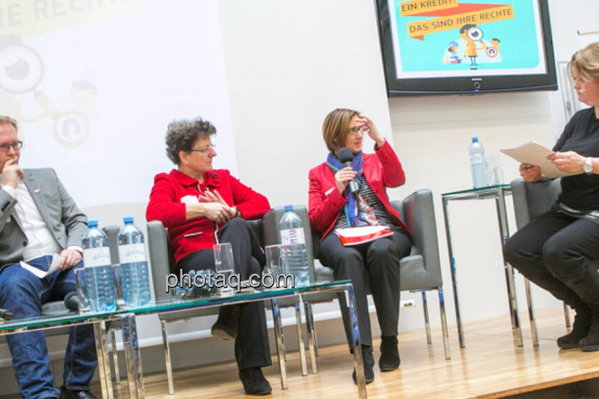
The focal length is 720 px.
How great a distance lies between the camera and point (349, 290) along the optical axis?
2.23m

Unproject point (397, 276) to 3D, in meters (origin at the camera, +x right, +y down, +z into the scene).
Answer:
(0.39, 0.31, 2.89)

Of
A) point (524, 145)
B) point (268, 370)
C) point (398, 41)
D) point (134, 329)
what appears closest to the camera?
point (134, 329)

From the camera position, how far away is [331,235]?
298 centimetres

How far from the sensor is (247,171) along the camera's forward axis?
150 inches

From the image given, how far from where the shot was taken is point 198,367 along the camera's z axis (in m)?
3.58

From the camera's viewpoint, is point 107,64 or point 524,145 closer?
point 524,145

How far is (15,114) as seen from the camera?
11.0 feet

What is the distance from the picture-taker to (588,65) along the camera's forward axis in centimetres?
286

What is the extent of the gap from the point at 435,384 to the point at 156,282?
45.1 inches

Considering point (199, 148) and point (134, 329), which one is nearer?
point (134, 329)

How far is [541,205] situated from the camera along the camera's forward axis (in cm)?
321

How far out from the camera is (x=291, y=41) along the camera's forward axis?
13.1ft

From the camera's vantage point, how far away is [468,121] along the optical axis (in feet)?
14.8

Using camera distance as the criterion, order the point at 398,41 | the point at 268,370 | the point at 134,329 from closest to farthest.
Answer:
the point at 134,329 → the point at 268,370 → the point at 398,41

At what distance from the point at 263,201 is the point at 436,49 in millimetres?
1801

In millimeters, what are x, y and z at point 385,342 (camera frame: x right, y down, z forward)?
(345, 578, 2902)

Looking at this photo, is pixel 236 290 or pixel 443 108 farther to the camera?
pixel 443 108

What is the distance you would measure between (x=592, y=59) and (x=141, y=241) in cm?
186

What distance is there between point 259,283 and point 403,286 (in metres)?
0.90

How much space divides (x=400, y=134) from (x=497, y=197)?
1.27 m

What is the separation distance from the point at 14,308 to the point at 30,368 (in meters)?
0.33

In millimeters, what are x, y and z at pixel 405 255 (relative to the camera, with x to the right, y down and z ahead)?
(443, 239, 3060)
